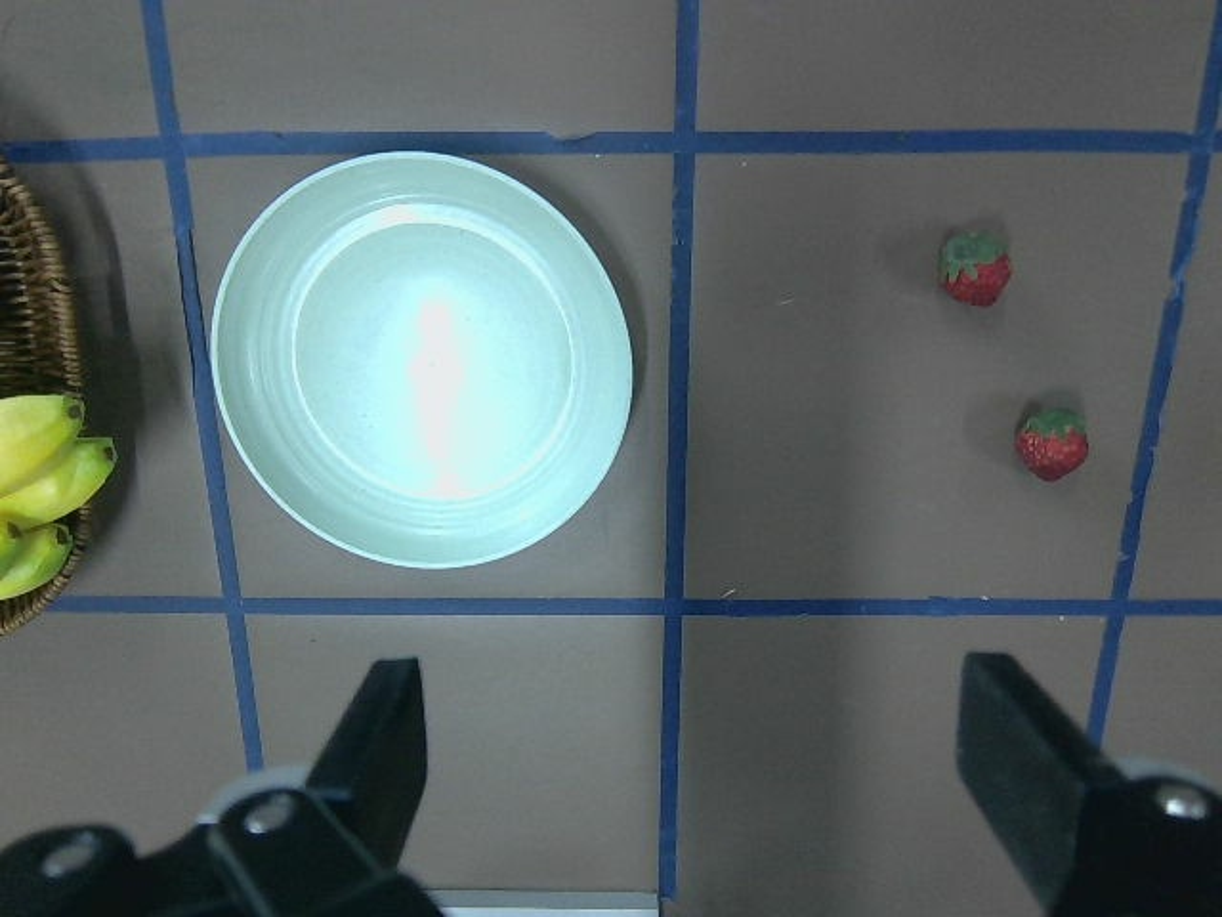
Input: To pick up the plate, how wide is it across?
Output: Roughly 7.7 inches.
Input: What depth would a depth sensor at the camera report for the plate?
Output: Looks like 17.2 inches.
